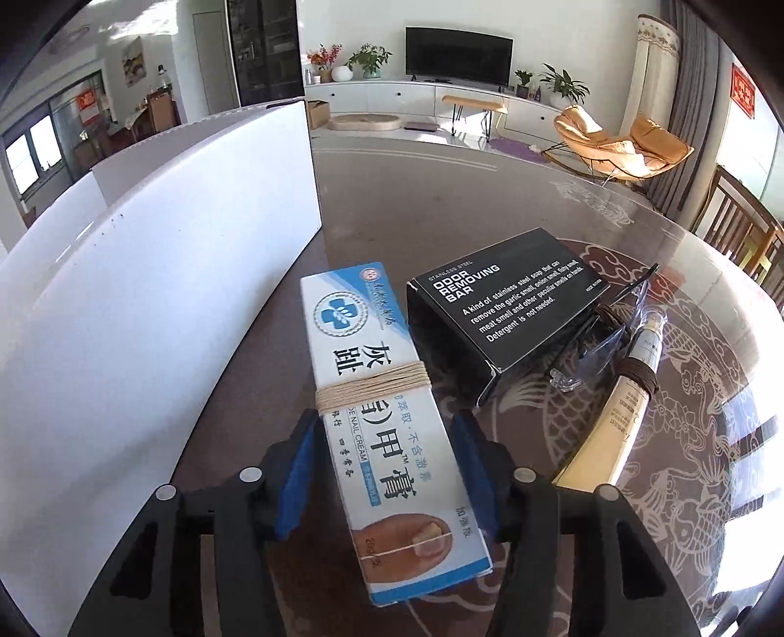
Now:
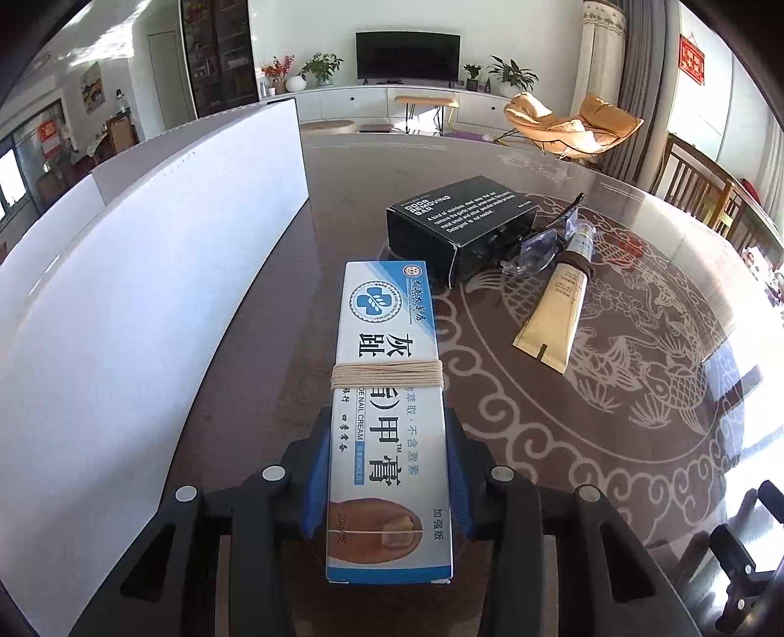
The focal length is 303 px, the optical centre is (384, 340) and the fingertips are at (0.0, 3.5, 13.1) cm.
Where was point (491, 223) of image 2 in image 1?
[548, 324]
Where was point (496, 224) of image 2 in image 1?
[555, 326]
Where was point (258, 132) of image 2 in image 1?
[262, 141]
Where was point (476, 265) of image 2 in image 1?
[519, 373]
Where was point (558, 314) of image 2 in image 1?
[604, 455]
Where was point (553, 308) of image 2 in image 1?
[600, 449]
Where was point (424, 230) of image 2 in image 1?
[456, 331]
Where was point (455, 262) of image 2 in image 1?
[493, 385]
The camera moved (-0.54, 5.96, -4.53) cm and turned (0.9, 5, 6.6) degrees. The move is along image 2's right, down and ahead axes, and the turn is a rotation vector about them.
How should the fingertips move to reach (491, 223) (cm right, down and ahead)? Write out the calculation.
In image 1: (548, 324)
Lens distortion: too large to triangulate
Estimated depth ≈ 17.0 cm
Right of the camera ≈ 6.6 cm
Down from the camera ≈ -7.2 cm
From the fingertips = (right, down, depth) - fingertips = (6.6, -7.2, 17.0) - (0.0, 3.5, 13.1) = (6.6, -10.7, 3.9) cm
Between the fingers? no
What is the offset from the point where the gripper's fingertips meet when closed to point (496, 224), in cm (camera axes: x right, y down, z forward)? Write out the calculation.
In image 1: (555, 326)
Lens distortion: too large to triangulate
Estimated depth ≈ 17.0 cm
Right of the camera ≈ 7.0 cm
Down from the camera ≈ -7.2 cm
From the fingertips = (right, down, depth) - fingertips = (7.0, -7.2, 17.0) - (0.0, 3.5, 13.1) = (7.0, -10.7, 3.9) cm
Between the fingers? no
